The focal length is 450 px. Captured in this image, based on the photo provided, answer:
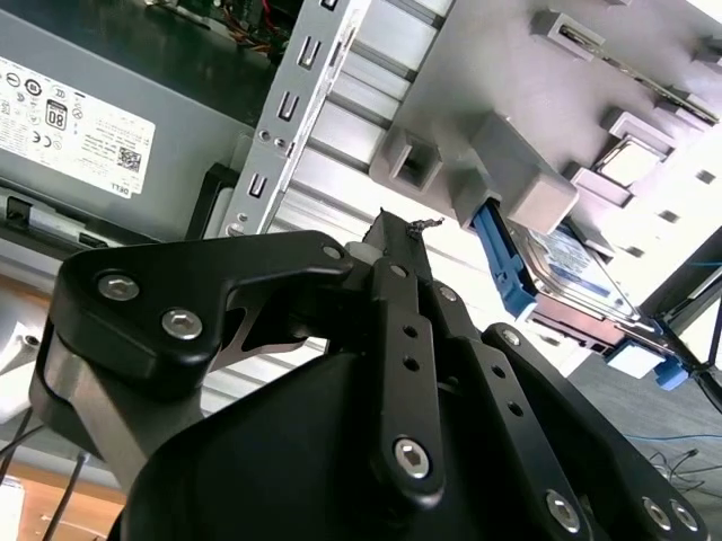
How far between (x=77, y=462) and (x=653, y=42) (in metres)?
0.78

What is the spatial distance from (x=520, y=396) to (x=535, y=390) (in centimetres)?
1.8

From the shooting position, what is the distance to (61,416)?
0.272 ft

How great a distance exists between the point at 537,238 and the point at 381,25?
0.604 feet

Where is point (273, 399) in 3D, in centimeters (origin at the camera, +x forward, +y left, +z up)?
(7.2, 1.4, -2.1)

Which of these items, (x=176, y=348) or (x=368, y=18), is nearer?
(x=176, y=348)

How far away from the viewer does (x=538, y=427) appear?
0.08 metres

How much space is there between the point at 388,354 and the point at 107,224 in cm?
19.4

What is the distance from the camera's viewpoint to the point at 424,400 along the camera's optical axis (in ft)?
0.25

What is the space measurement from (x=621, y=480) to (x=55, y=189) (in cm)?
24.9

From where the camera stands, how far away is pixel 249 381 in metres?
0.50

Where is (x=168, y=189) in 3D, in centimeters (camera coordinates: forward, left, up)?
(21.2, 9.1, 3.7)

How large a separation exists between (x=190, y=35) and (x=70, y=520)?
976 mm

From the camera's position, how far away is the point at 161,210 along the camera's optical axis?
218mm

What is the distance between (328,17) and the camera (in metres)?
0.16

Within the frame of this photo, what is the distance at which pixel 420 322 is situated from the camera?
9.9cm

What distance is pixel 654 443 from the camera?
1757mm

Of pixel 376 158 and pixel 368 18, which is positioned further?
pixel 376 158

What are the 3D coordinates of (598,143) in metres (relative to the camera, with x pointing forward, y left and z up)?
(0.343, -0.185, 0.096)

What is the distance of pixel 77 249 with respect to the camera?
22.0cm

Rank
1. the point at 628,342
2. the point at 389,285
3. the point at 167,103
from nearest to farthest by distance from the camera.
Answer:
the point at 389,285, the point at 167,103, the point at 628,342

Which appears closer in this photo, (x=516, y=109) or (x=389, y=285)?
(x=389, y=285)

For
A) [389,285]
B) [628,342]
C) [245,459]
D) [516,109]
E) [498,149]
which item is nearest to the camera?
[245,459]
